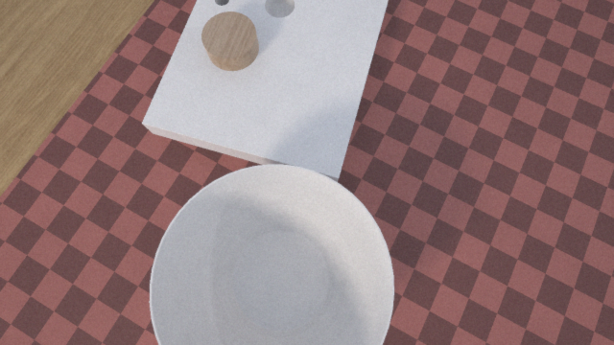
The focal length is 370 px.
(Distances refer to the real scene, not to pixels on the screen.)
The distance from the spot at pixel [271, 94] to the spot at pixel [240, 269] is 6 inches.
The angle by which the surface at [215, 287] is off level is 48 degrees.
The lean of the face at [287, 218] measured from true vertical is 44 degrees.
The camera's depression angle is 74 degrees.
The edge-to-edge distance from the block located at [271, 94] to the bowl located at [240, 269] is 1 inch.
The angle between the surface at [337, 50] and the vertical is 90 degrees.
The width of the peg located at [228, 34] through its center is 2 inches.
